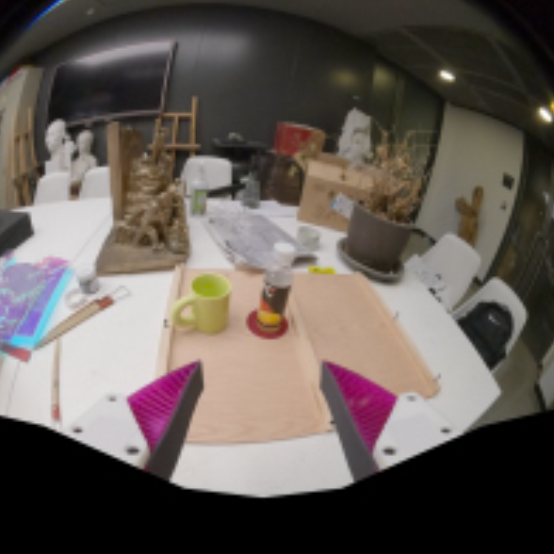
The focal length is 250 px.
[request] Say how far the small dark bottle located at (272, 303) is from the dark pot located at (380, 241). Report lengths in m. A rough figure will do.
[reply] Measured in 3D, the distance from the small dark bottle located at (272, 303) to the dark pot located at (380, 241) is 0.45 m.
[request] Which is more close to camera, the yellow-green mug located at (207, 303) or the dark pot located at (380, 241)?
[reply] Of the yellow-green mug located at (207, 303) and the dark pot located at (380, 241), nearest the camera position is the yellow-green mug.
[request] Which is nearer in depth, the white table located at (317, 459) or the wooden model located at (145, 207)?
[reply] Of the white table located at (317, 459) and the wooden model located at (145, 207), the shallower in depth is the white table.
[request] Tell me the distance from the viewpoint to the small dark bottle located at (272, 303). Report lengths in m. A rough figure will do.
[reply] The distance from the camera to the small dark bottle located at (272, 303) is 0.46 m.
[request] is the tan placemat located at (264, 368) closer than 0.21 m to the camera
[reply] No.
